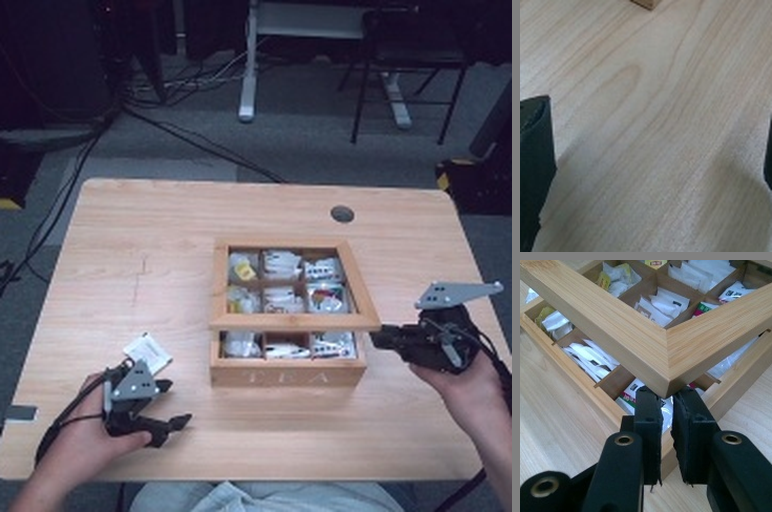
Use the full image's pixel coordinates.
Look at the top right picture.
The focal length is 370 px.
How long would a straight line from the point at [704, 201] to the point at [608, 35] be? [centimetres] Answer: Estimated: 6.5 centimetres.
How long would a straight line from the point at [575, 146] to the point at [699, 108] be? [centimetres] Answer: Estimated: 4.1 centimetres.
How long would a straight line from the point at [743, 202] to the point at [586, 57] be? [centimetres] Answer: Estimated: 6.8 centimetres.
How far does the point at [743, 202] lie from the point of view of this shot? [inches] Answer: That's 4.2 inches.
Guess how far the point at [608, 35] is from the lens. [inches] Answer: That's 5.1 inches.
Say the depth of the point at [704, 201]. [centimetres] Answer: I'd estimate 10.5 centimetres.
